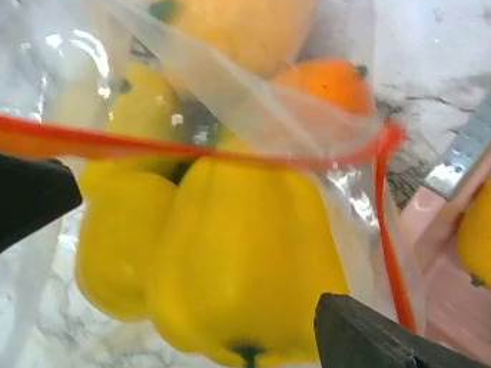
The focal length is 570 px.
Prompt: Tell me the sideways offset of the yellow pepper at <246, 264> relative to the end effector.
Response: Right 31 millimetres

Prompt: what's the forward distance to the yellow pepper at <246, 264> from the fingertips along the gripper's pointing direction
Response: 30 millimetres

